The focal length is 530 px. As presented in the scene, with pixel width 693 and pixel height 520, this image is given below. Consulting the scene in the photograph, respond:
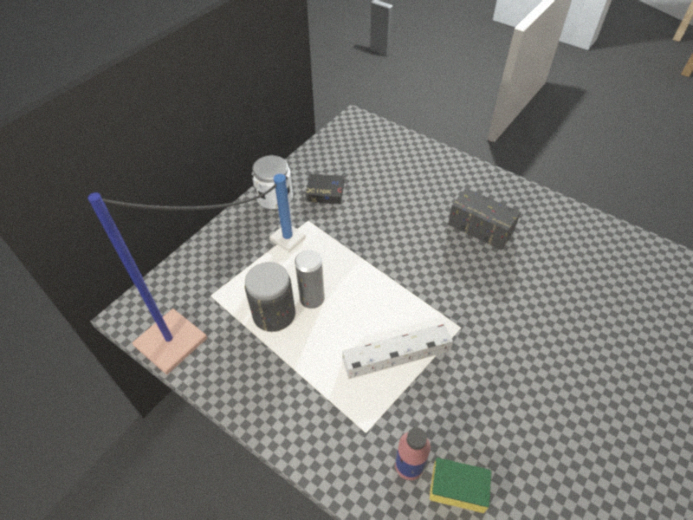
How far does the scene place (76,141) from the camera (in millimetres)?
1037

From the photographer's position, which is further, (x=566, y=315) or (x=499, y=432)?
(x=566, y=315)

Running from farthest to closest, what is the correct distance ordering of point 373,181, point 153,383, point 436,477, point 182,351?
point 153,383, point 373,181, point 182,351, point 436,477

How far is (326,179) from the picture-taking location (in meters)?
1.297

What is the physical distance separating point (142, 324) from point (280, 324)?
286mm

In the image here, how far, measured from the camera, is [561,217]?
1.250 m

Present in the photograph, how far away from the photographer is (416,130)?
2.584 metres

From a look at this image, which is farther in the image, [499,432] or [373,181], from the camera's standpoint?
[373,181]

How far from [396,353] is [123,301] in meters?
0.580

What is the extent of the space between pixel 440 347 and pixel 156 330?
0.556 metres

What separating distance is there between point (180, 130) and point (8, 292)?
4.056ft

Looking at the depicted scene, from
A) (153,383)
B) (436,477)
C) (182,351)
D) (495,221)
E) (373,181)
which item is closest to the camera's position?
(436,477)

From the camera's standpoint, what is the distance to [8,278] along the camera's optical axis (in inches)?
80.20

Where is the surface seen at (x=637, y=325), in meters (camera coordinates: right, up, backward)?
(0.585, -0.131, -1.063)

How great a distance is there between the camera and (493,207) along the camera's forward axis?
3.860ft

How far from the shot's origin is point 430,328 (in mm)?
1016

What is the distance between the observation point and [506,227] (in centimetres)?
113.9

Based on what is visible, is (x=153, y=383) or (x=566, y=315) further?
(x=153, y=383)

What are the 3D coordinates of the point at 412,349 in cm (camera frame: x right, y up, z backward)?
(12.4, -16.7, -98.7)

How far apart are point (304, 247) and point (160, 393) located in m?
0.840

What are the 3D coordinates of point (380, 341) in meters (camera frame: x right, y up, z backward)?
(0.065, -0.154, -0.998)

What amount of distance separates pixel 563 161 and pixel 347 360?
187.8cm

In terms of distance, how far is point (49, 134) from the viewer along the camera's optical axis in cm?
98.5
